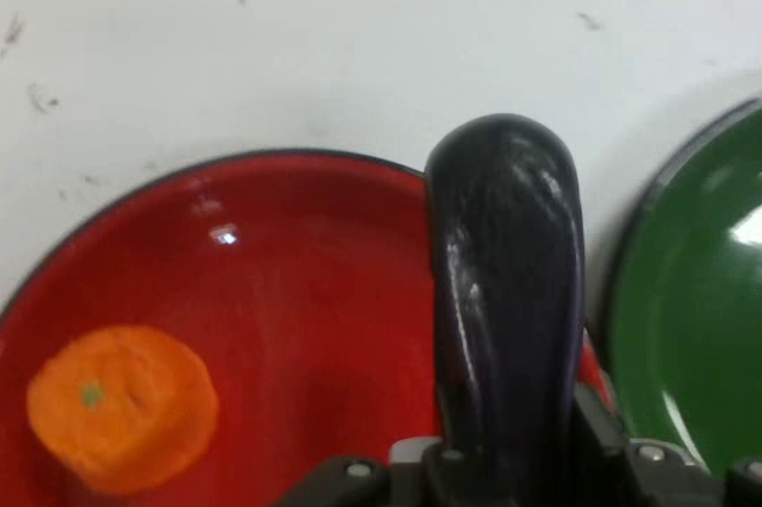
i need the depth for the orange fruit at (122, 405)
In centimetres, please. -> 30
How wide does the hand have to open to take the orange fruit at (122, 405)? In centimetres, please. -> 6
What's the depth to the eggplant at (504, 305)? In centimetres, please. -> 16
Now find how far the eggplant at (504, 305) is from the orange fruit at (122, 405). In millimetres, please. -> 181
